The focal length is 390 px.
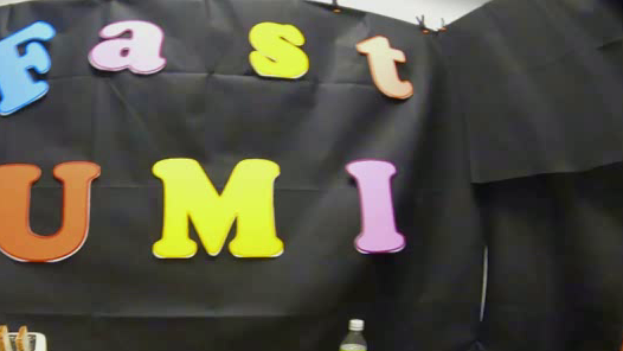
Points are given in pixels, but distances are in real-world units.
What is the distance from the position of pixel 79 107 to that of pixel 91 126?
3.04 inches

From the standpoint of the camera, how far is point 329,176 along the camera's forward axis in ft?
3.53

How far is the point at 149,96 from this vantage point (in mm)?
966

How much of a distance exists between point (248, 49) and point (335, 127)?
364mm

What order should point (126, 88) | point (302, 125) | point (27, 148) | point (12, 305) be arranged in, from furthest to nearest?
point (302, 125)
point (126, 88)
point (27, 148)
point (12, 305)

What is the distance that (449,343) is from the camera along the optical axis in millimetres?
950

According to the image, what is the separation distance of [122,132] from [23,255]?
46.3 cm

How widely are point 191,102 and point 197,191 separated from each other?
288 millimetres

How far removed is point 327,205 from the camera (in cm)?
104.5

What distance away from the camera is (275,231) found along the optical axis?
3.249 ft

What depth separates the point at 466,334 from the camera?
0.96m

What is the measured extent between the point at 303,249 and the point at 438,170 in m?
0.51

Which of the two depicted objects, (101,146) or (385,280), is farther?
(385,280)

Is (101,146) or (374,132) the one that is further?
(374,132)

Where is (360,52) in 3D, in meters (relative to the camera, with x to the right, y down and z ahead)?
(0.202, -0.464, 1.224)

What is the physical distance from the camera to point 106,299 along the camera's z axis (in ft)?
2.55

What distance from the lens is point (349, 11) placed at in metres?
1.29

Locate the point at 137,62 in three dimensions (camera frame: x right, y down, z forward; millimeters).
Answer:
(-453, -392, 976)

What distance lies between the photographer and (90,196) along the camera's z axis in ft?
2.75

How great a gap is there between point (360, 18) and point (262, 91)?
0.56 meters

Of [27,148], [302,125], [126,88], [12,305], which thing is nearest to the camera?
[12,305]

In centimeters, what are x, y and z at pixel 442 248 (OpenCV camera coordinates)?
(39.8, 20.6, 105.6)

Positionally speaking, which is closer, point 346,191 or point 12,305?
point 12,305
